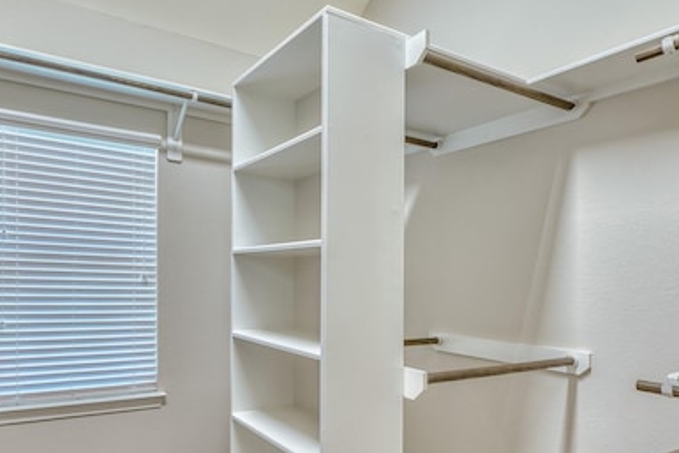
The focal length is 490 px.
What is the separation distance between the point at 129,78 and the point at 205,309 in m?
1.25

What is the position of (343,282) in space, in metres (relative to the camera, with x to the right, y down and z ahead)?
(0.00, 0.16, 1.37)

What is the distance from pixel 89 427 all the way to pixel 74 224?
3.32 ft

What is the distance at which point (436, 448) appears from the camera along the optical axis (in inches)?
94.3

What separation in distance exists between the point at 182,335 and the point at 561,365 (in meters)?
1.76

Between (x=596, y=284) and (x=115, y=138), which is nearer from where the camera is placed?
(x=596, y=284)

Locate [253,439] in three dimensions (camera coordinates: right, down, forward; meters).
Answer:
(-0.33, 0.81, 1.79)

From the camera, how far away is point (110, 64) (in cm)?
239

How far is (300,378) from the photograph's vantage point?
2.06m

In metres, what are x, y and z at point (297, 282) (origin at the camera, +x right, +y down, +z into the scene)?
(-0.19, 0.24, 2.09)

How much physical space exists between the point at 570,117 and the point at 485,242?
0.57 meters

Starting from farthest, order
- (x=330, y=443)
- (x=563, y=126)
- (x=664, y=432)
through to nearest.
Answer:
1. (x=563, y=126)
2. (x=664, y=432)
3. (x=330, y=443)

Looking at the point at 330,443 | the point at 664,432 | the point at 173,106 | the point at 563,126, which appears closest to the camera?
the point at 330,443

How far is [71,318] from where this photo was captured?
2.23 metres

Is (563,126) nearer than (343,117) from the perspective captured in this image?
No

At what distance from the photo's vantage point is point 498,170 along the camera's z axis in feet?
7.31

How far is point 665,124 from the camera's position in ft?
5.89

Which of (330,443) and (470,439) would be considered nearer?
(330,443)

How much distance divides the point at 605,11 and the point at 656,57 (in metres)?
0.46

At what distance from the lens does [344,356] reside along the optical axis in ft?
4.47

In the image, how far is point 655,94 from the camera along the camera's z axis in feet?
5.95

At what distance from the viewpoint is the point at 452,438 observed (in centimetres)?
233

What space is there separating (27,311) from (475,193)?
211 centimetres
